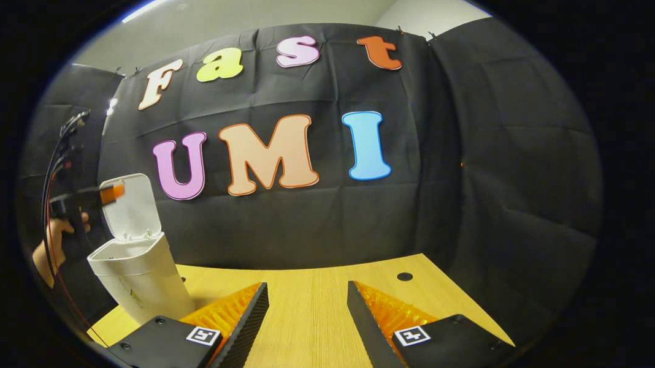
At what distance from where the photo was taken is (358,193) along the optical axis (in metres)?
0.744

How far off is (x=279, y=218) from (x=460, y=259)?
86.4cm

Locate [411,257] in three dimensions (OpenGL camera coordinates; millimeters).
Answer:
(370, -337, -756)

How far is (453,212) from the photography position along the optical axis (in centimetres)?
77.2

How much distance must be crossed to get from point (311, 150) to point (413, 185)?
0.420 meters

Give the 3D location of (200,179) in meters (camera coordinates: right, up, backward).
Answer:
(-0.509, 0.039, -0.704)

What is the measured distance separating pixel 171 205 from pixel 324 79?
0.888m

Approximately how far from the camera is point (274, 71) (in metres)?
0.711

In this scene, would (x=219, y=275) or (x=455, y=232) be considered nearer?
(x=219, y=275)

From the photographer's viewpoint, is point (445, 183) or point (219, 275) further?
point (445, 183)

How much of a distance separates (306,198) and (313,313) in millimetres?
448

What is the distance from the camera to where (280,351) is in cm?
28.4

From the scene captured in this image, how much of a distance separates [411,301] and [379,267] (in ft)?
0.818

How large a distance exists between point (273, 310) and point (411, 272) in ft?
1.652

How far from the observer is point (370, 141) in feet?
2.404

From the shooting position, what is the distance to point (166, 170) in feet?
2.197

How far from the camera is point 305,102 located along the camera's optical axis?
2.348 ft

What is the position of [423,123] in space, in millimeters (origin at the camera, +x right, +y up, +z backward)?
(395, 293, -737)

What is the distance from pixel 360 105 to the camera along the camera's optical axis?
2.381 ft

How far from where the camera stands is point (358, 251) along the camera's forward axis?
2.493 ft
